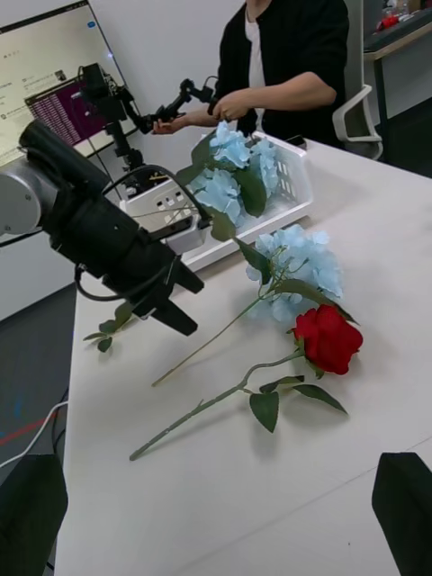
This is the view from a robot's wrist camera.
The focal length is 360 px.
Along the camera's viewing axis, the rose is 373 mm out.
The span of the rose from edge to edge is 73 mm.
